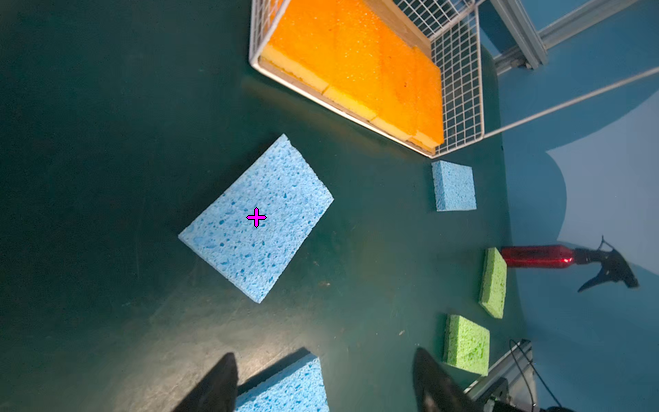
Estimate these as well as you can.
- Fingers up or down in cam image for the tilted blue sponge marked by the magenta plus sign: Up
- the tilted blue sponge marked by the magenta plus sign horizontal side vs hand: Left
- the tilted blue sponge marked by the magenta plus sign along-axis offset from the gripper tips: 11.1 centimeters
